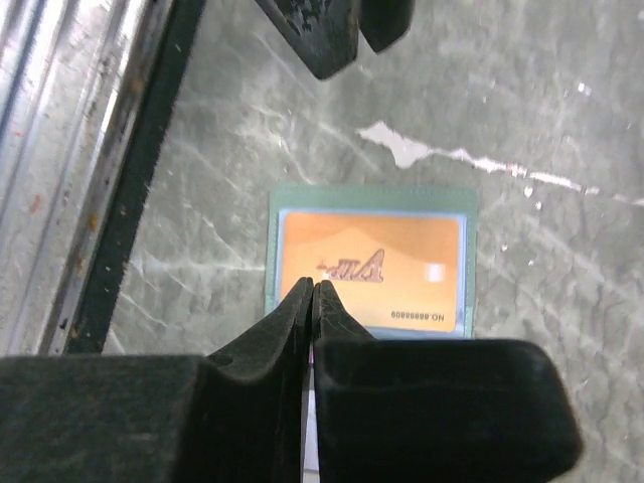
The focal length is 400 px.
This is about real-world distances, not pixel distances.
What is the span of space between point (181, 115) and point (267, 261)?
95 mm

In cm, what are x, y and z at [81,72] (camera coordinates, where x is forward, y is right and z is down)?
(22.5, -14.3, -9.5)

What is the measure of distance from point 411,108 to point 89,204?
18.8cm

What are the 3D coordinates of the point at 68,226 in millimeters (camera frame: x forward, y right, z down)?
(222, -148, -7)

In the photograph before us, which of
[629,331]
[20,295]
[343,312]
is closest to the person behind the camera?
[343,312]

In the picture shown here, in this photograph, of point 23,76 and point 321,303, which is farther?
point 23,76

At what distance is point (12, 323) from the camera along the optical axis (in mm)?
221

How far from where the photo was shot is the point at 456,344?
3.5cm

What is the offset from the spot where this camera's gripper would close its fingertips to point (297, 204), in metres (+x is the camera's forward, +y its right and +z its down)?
(0.060, -0.014, -0.035)

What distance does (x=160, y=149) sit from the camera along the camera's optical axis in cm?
21.8

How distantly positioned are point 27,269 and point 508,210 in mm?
265

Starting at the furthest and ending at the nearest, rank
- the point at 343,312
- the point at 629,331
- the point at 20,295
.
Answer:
the point at 20,295, the point at 629,331, the point at 343,312

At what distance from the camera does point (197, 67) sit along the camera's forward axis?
0.219 m

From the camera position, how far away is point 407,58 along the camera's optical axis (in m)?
0.208

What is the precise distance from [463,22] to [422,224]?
0.359ft

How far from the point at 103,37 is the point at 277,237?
0.508 feet

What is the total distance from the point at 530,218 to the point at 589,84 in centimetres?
7.5

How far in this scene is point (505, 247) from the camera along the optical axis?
0.651 feet

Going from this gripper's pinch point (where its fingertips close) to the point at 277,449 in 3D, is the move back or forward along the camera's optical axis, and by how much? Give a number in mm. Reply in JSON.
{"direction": "back", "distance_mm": 88}

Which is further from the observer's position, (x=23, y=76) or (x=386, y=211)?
(x=23, y=76)

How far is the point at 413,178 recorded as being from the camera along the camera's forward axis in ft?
0.670

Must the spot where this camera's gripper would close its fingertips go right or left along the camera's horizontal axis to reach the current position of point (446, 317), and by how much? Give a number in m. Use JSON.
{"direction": "right", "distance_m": 0.061}

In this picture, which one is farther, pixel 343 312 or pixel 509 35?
pixel 509 35

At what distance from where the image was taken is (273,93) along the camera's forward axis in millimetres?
214

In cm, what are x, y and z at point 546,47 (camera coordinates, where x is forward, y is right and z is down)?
(20.1, 11.2, -9.8)

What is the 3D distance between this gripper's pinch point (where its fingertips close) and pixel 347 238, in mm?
59

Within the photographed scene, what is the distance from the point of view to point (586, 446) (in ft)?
0.624
